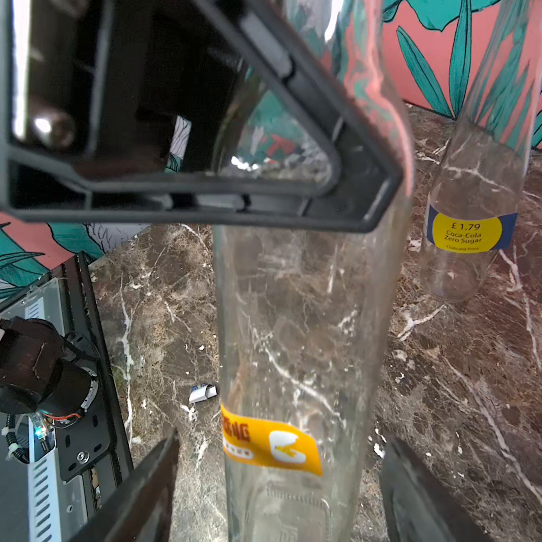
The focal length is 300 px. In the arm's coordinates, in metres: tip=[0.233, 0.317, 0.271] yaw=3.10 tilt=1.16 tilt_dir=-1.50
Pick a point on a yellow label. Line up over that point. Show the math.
Yellow label: at (460, 235)
Going straight down, the gripper lands at: (343, 514)
Gap right in the picture ≈ 0.141 m
Gap up in the picture ≈ 0.190 m
Picture right, in the arm's axes = (cos(yaw), sin(yaw)) = (cos(3.10), sin(3.10)) = (-0.999, 0.042)
Picture up, in the arm's axes = (-sin(yaw), cos(yaw)) = (-0.042, -0.999)
Move = gap right · picture right + gap up · picture up = 0.141 · (-0.999, 0.042) + 0.190 · (-0.042, -0.999) = (-0.149, -0.184) m
Goal = tip + move = (0.233, 0.317) + (-0.149, -0.184) = (0.084, 0.133) m
Length of the move = √((-0.149)² + (-0.184)²) = 0.237 m
Lined up to begin with (within 0.02 m)? 0.237 ≥ 0.02, so no
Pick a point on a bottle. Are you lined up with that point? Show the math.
Bottle: at (475, 194)
Going straight down, the gripper lands at: (343, 514)
Gap right in the picture ≈ 0.147 m
Gap up in the picture ≈ 0.193 m
Picture right, in the arm's axes = (cos(yaw), sin(yaw)) = (cos(3.10), sin(3.10)) = (-0.999, 0.042)
Picture up, in the arm's axes = (-sin(yaw), cos(yaw)) = (-0.042, -0.999)
Move = gap right · picture right + gap up · picture up = 0.147 · (-0.999, 0.042) + 0.193 · (-0.042, -0.999) = (-0.155, -0.187) m
Goal = tip + move = (0.233, 0.317) + (-0.155, -0.187) = (0.078, 0.130) m
Length of the move = √((-0.155)² + (-0.187)²) = 0.243 m
Lined up (within 0.02 m)? 0.243 ≥ 0.02, so no
